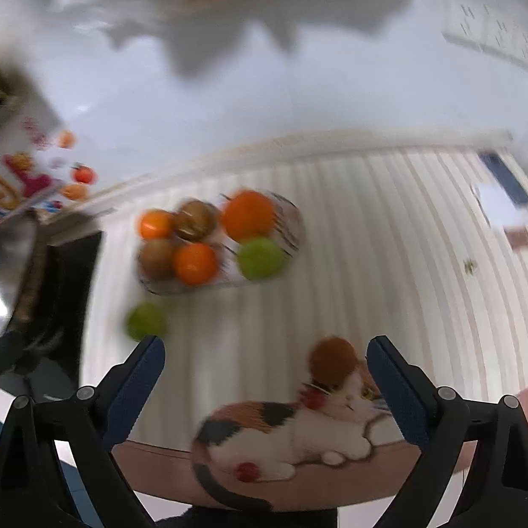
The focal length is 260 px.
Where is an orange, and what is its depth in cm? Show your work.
Location: (248, 212)
Opposite edges: (221, 221), (273, 208)
Size in pixels = sqrt((273 - 221)^2 + (221 - 208)^2) = 54 px
Physical size: about 7.3 cm
Distance = focal length * physical size / size in pixels = 260 * 7.3 / 54 = 35.1 cm
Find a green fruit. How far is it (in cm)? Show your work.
Location: (262, 258)
Opposite edges: (238, 264), (283, 251)
Size in pixels = sqrt((283 - 238)^2 + (264 - 251)^2) = 47 px
Physical size: about 5.9 cm
Distance = focal length * physical size / size in pixels = 260 * 5.9 / 47 = 32.6 cm
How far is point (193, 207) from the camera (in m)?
0.376
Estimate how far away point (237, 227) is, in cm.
34.1
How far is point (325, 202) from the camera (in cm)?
41.6
